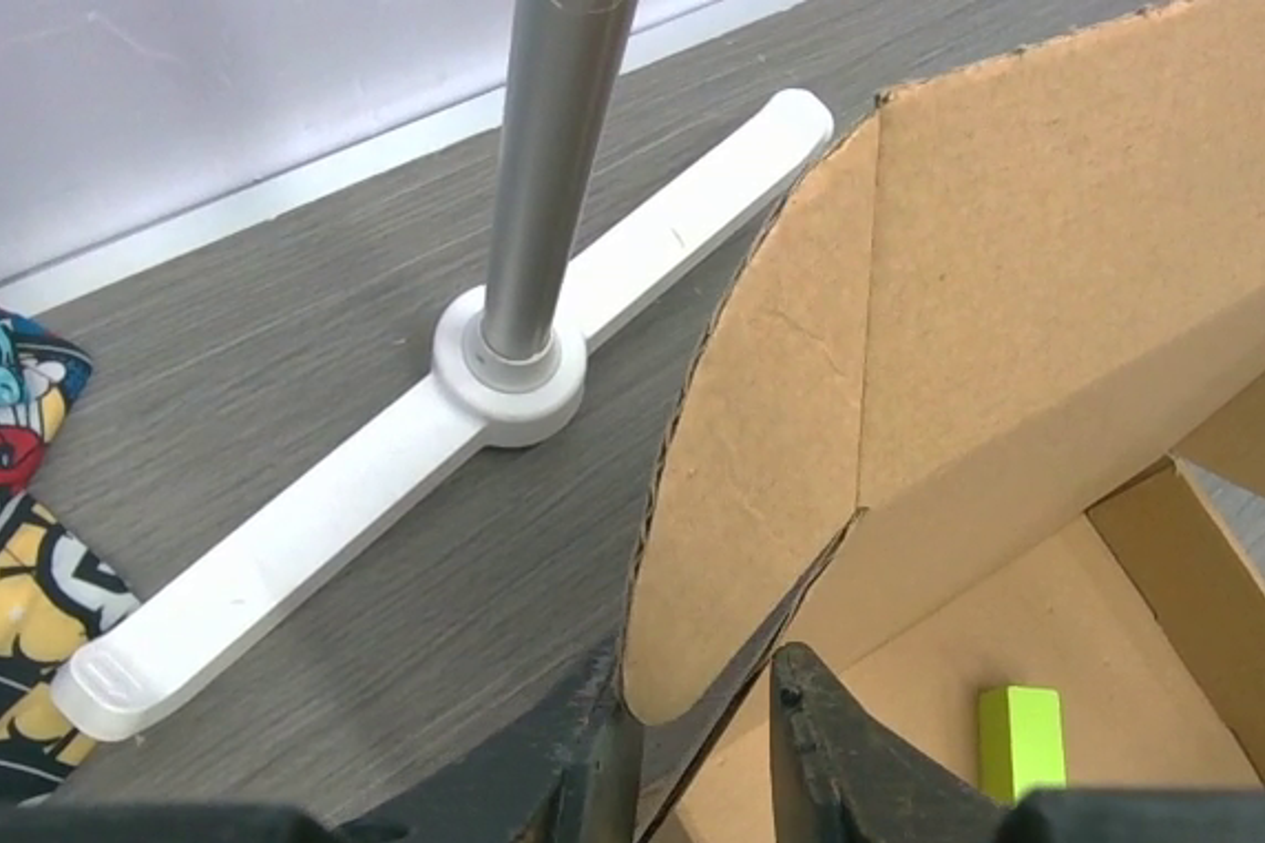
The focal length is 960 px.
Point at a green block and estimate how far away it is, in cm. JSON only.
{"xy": [1018, 713], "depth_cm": 38.5}
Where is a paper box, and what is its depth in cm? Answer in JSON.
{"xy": [1011, 264], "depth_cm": 12.9}
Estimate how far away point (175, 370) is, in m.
0.354
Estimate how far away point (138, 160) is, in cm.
34.9
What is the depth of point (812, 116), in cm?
42.4
